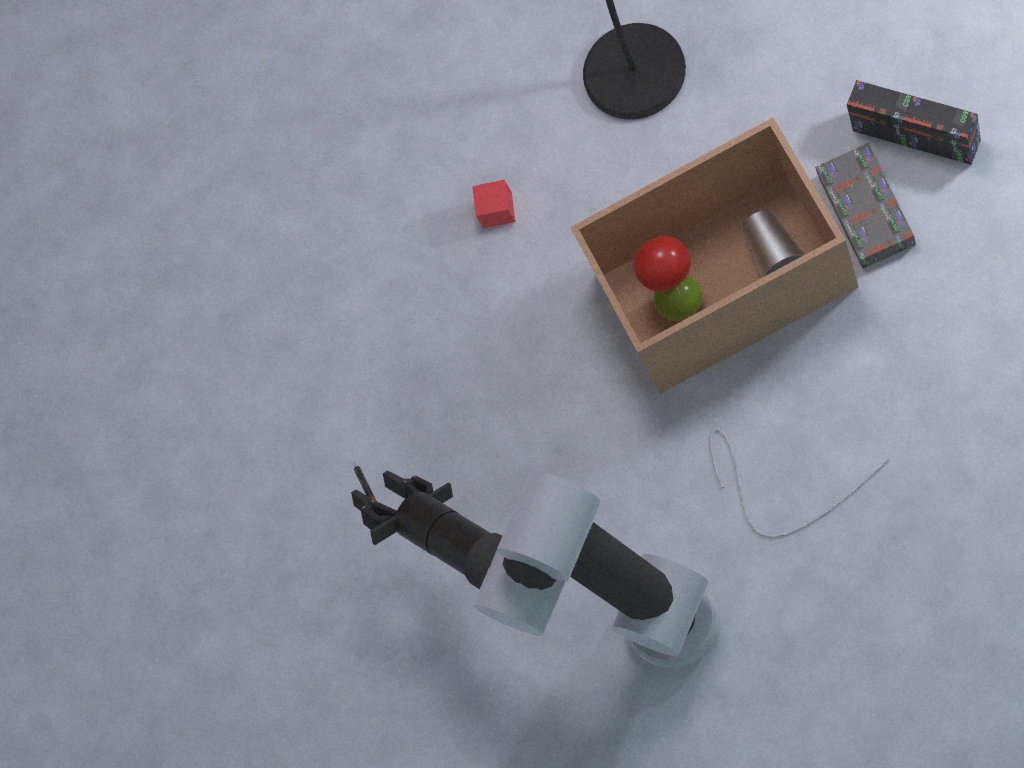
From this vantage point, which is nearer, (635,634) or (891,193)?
(635,634)

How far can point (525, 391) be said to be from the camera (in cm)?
340.6

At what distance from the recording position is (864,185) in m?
3.355

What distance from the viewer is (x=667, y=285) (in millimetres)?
3289

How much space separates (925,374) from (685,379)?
0.317 m

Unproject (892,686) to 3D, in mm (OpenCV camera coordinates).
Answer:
(480, 381, 3167)

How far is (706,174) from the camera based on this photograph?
330.4 centimetres

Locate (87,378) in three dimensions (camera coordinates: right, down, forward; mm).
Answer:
(-602, -8, 3563)

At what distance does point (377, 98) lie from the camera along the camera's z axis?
3601mm

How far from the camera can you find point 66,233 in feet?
11.960

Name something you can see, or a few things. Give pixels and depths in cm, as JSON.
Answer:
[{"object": "cup", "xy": [769, 242], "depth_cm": 332.6}]

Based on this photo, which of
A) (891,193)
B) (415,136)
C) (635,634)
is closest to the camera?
(635,634)

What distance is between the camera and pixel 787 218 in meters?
3.397

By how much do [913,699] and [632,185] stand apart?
81.3 centimetres

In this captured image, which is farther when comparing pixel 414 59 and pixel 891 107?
pixel 414 59

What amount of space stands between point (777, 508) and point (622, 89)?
2.111 feet

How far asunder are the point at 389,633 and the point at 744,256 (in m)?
0.696

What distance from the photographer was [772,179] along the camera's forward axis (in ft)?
11.179
